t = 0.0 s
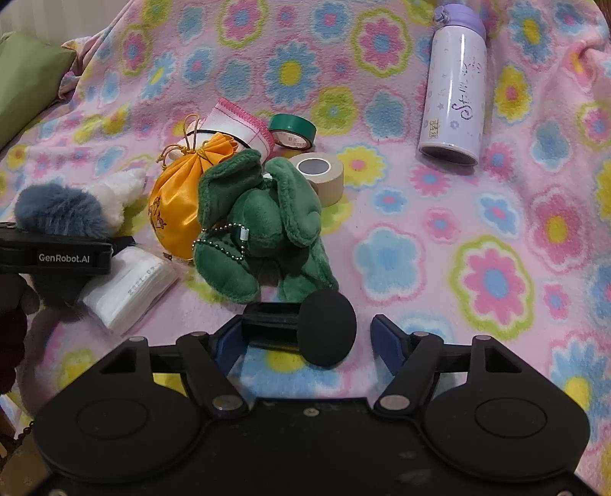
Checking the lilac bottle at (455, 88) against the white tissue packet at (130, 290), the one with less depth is the white tissue packet.
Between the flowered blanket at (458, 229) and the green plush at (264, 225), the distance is 14.8 cm.
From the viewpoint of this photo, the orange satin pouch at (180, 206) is 16.0 cm away.
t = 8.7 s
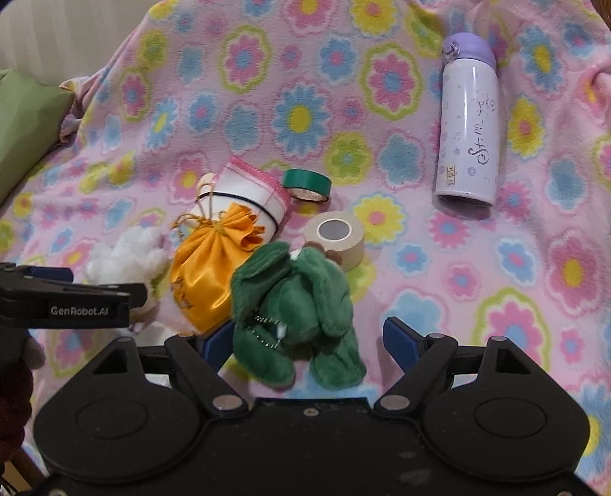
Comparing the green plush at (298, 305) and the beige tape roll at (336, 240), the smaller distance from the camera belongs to the green plush.
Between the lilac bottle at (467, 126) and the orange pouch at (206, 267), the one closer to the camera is the orange pouch.
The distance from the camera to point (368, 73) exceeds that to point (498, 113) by 3.4 cm.
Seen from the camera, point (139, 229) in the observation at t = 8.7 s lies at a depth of 24.9 cm.
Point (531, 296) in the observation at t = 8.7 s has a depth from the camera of 17.4 cm.
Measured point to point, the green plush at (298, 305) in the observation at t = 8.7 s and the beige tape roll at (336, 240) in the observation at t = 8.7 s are 8.9 cm apart.
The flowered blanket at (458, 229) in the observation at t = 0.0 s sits 19.7 cm from the camera.
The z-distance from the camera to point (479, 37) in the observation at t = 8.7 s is 20.0 cm.
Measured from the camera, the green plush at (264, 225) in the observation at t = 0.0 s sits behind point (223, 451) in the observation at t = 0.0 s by 9.3 cm.
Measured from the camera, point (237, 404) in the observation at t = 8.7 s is 5.4 cm away.
